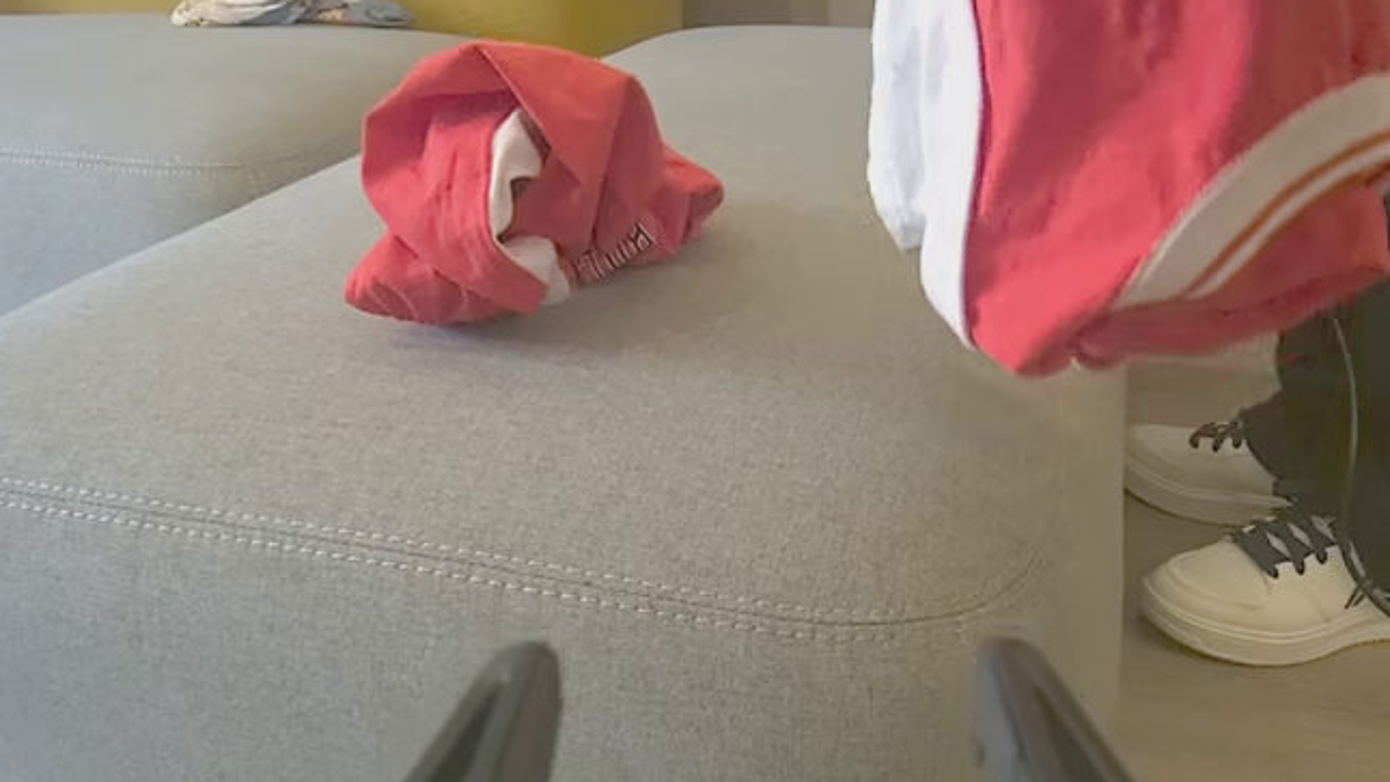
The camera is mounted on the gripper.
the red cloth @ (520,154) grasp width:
100 mm
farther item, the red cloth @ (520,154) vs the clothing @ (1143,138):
The red cloth
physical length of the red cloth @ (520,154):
154 mm
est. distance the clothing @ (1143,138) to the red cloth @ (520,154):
231 mm
